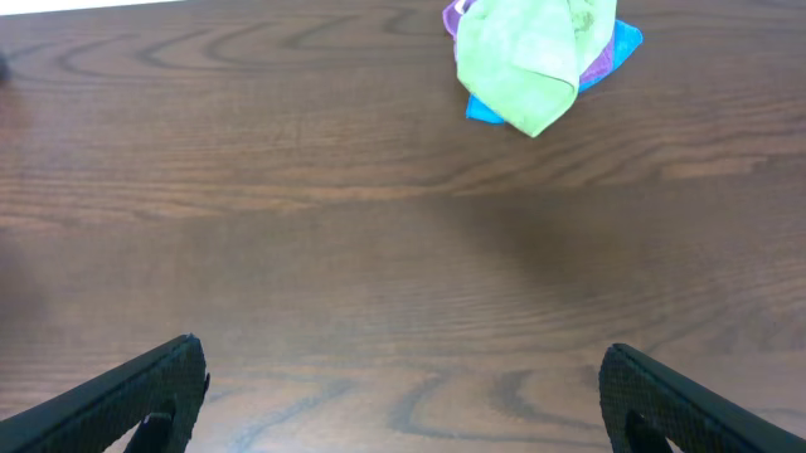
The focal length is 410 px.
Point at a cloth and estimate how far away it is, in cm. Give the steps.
Location: (527, 39)
Endpoints: (457, 68), (586, 68)
Apparent span = 586 − 457 = 129 px
Real span ≈ 13.6 cm
Depth = focal length × real span / apparent span = 410 × 13.6 / 129 = 43.2 cm
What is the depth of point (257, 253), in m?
0.418
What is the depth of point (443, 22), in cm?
53.5
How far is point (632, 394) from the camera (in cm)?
8.2
